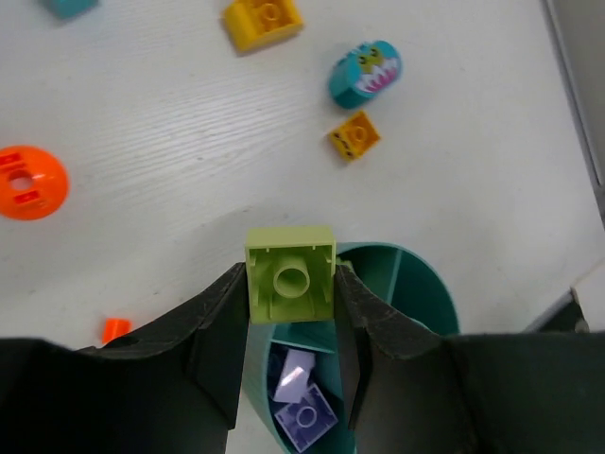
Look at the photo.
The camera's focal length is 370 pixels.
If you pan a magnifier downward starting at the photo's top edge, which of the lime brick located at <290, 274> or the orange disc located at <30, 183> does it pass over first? the orange disc
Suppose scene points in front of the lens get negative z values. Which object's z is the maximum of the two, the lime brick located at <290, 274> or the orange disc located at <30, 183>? the lime brick
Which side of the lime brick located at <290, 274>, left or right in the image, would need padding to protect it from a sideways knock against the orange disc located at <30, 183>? left
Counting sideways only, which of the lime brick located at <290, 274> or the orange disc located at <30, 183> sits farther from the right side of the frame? the orange disc
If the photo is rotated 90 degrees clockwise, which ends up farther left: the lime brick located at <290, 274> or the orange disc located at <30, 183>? the lime brick
